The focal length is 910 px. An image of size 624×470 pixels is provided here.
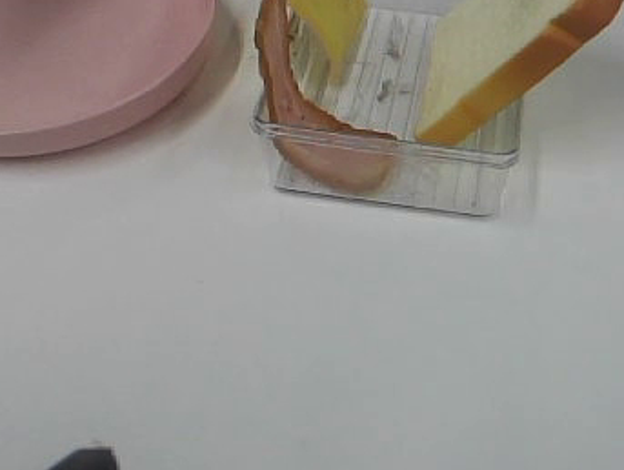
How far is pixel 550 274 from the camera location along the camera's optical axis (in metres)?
0.441

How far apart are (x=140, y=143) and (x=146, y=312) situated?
0.116 metres

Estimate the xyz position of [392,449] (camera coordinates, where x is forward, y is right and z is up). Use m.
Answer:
(0.382, 0.034, -0.091)

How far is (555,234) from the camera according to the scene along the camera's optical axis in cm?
45.9

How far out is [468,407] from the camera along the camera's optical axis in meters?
0.394

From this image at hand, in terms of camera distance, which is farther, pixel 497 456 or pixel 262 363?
pixel 262 363

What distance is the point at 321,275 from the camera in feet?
1.463

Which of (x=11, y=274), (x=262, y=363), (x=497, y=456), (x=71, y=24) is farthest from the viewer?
(x=71, y=24)

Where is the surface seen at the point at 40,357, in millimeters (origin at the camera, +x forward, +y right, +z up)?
(422, -120, -55)

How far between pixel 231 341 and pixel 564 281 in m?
0.164

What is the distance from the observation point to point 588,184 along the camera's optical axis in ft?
1.579

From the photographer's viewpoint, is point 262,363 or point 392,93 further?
point 392,93

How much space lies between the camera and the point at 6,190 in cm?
49.1

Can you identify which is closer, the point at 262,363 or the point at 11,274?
the point at 262,363

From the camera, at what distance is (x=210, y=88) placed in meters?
0.541

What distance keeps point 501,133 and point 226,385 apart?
0.666ft

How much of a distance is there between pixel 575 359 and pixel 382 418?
3.72 inches

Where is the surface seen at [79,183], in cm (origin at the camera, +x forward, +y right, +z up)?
(49.3, -12.0, 2.7)

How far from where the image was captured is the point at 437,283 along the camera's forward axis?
441 mm

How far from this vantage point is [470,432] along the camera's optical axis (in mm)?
386

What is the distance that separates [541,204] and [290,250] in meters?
0.135

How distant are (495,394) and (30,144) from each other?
0.267 metres

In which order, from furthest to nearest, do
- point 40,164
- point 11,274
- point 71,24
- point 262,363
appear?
point 71,24 → point 40,164 → point 11,274 → point 262,363
